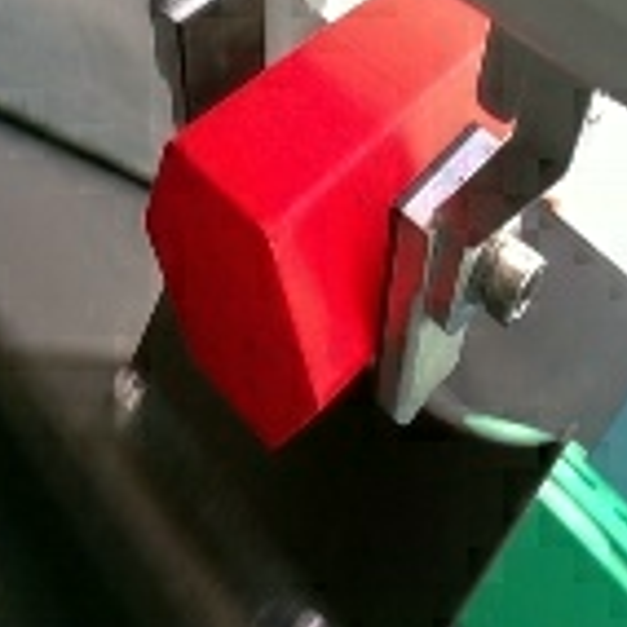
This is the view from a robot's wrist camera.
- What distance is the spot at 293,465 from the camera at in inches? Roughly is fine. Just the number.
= 8
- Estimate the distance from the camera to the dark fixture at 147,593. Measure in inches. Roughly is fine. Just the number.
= 4
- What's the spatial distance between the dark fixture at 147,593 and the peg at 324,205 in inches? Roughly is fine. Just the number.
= 2
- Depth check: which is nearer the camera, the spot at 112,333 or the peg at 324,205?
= peg at 324,205
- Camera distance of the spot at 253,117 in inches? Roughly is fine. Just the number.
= 5
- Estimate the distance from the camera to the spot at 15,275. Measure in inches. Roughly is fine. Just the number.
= 9
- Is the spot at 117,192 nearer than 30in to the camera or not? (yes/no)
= yes
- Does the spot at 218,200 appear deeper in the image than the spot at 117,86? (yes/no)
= no
